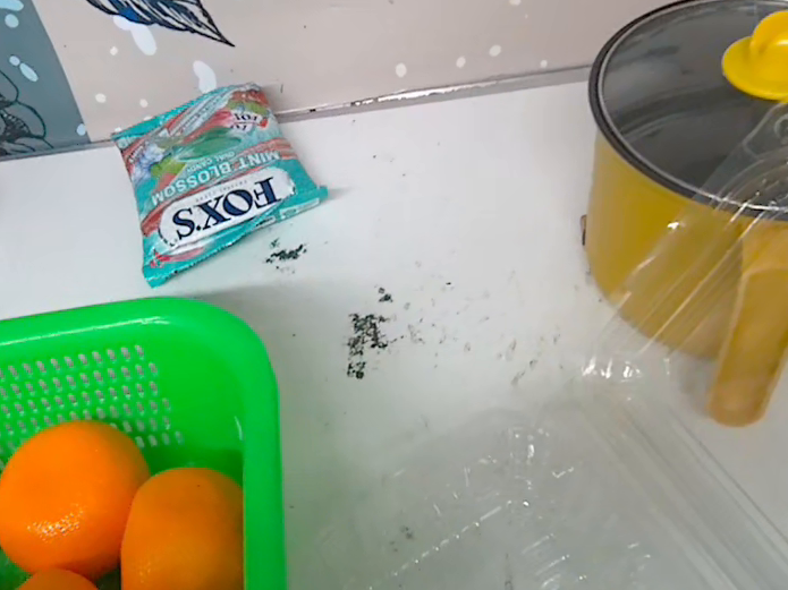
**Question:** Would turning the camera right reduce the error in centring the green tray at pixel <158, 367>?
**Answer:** no

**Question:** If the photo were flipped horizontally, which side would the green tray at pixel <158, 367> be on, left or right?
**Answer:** right

